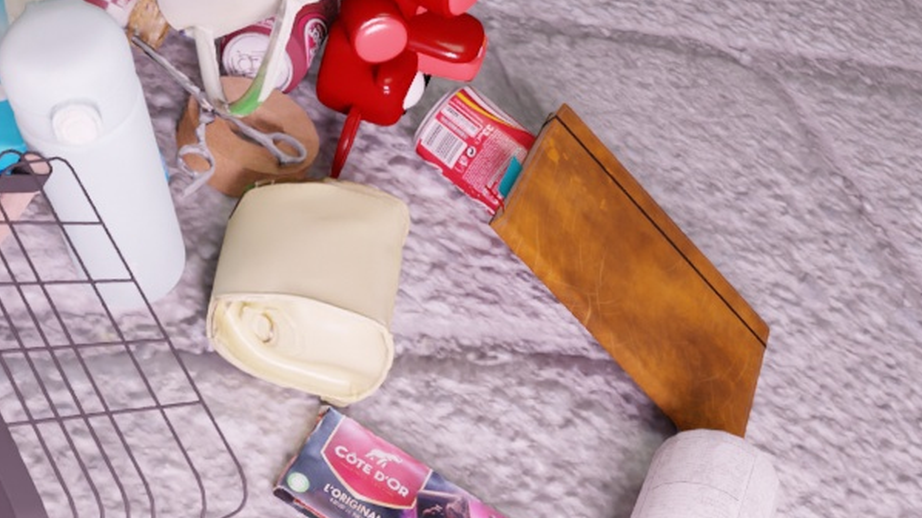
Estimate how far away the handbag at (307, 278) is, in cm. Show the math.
Edge pixels: (327, 178), (327, 402)
True size ≈ 13.6 cm
Apparent size = 402 - 178 = 224 px
Focal length ≈ 1410 px
Distance = focal length × true size / apparent size = 1410 × 13.6 / 224 = 85.6 cm
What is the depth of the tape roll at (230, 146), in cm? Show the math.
Edge pixels: (174, 136), (319, 137)
True size ≈ 9.8 cm
Apparent size = √((319 - 174)² + (137 - 136)²) = 145 px
Distance = focal length × true size / apparent size = 1410 × 9.8 / 145 = 95.3 cm
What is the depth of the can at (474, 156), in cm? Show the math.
Edge pixels: (427, 111), (515, 181)
True size ≈ 8.1 cm
Apparent size = √((515 - 427)² + (181 - 111)²) = 112 px
Distance = focal length × true size / apparent size = 1410 × 8.1 / 112 = 102.0 cm
